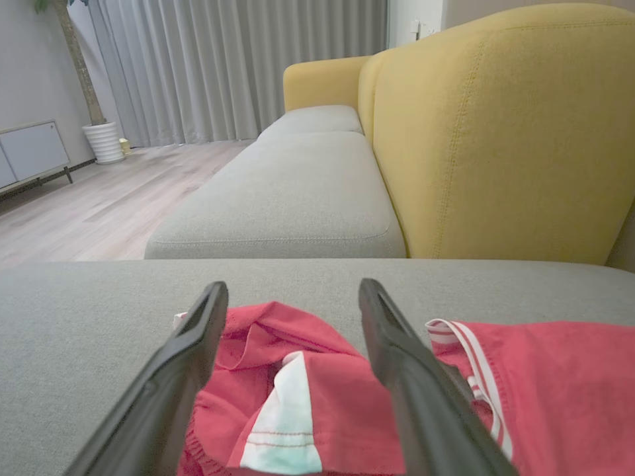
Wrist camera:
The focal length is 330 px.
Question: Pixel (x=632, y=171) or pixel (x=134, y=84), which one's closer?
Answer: Pixel (x=632, y=171)

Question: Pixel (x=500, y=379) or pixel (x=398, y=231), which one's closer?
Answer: Pixel (x=500, y=379)

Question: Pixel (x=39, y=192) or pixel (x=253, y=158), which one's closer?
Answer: Pixel (x=253, y=158)

